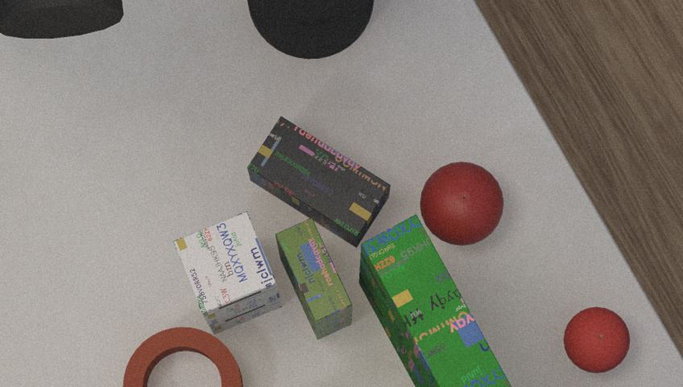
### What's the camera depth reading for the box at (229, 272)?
201 centimeters

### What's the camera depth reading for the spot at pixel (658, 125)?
296 centimeters

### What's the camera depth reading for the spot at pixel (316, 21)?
219 centimeters

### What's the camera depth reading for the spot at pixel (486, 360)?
190 centimeters

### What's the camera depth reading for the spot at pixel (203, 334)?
214 centimeters

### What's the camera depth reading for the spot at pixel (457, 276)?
220 centimeters

